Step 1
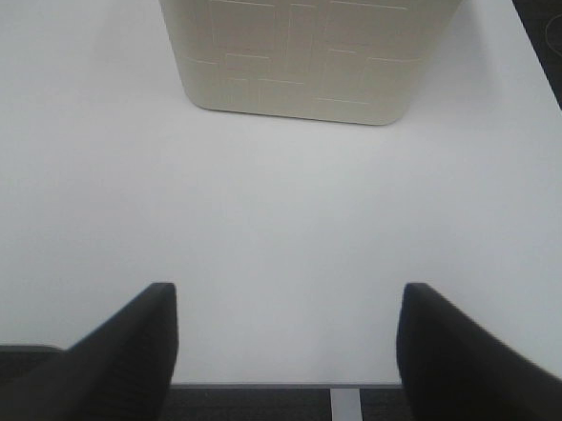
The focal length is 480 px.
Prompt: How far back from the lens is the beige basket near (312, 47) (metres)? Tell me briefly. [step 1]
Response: I'd estimate 0.367 meters.

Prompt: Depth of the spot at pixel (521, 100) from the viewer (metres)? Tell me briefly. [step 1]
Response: The camera is 0.485 meters from the spot at pixel (521, 100).

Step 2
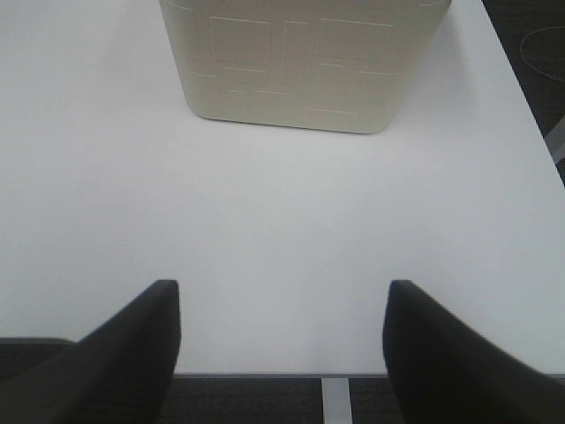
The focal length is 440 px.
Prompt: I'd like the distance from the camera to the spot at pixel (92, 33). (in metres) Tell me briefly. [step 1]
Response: Looks like 0.508 meters.

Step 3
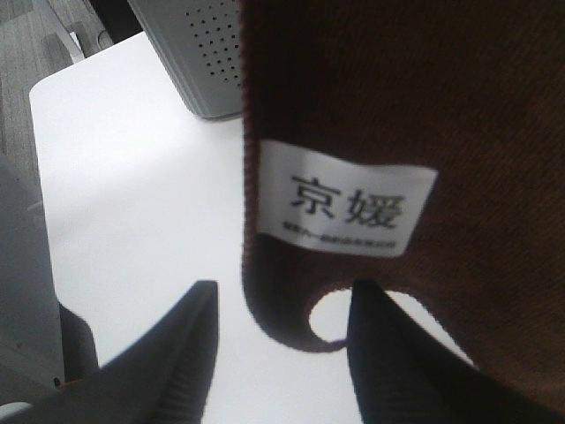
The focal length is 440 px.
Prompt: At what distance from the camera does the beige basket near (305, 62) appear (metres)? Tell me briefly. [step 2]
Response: About 0.373 meters from the camera.

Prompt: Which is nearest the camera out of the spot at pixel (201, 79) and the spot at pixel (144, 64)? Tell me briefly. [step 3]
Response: The spot at pixel (201, 79), it seems.

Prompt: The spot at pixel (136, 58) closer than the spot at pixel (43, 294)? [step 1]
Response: no

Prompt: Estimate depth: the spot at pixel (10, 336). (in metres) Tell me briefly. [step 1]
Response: Maybe 0.346 meters.

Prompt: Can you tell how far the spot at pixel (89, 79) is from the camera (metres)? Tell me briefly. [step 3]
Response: Its depth is about 0.424 meters.

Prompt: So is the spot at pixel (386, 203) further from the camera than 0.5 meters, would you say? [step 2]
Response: no

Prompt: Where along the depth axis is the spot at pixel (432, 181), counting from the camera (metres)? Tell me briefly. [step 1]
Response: The camera is 0.428 meters from the spot at pixel (432, 181).

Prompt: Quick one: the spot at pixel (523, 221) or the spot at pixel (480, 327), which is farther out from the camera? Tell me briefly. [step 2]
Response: The spot at pixel (523, 221) sits farther back.

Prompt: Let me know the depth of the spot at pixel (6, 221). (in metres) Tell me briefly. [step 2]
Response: Roughly 0.387 meters from the viewpoint.

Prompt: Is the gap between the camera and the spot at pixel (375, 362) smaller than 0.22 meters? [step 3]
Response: yes

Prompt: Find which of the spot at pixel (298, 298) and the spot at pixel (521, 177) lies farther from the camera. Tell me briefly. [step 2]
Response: The spot at pixel (521, 177) is farther.

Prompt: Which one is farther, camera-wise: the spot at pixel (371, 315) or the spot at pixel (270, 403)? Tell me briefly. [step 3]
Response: The spot at pixel (270, 403).

